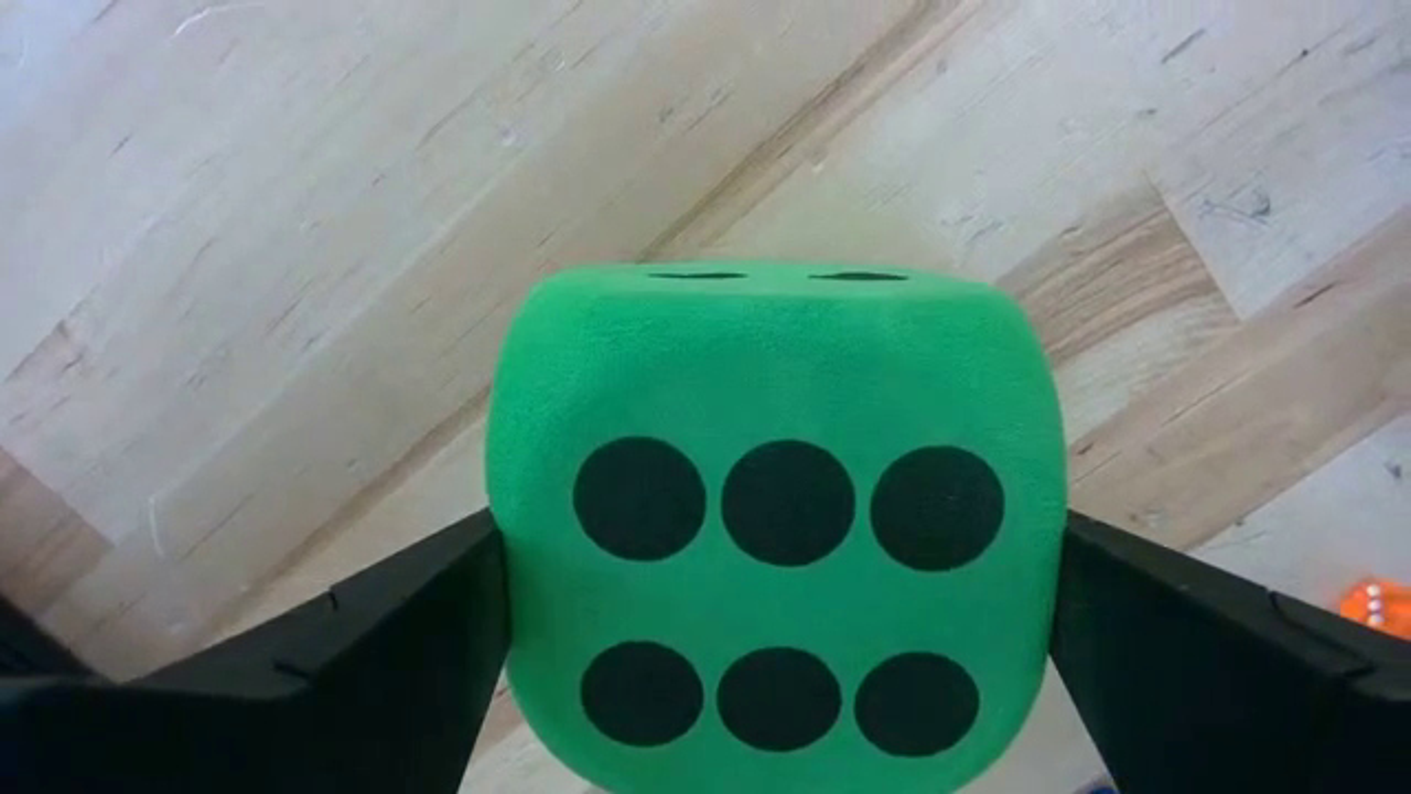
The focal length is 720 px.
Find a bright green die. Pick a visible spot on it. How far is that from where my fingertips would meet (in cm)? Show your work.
Where the fingertips would meet: at (778, 528), depth ≈ 11.0 cm
Bright green die: at (774, 550), depth ≈ 9.1 cm
Ahead = object depth - fingertip depth = 9.1 - 11.0 = -1.9 cm
Right of the fingertips ≈ -0.2 cm
Down from the fingertips ≈ 0.0 cm
Distance = √(ahead² + right² + down²) = √((-1.9)² + (-0.2)² + 0.0²) = 1.9 cm
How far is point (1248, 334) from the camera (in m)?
0.16
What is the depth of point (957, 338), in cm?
8.6
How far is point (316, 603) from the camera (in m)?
0.07
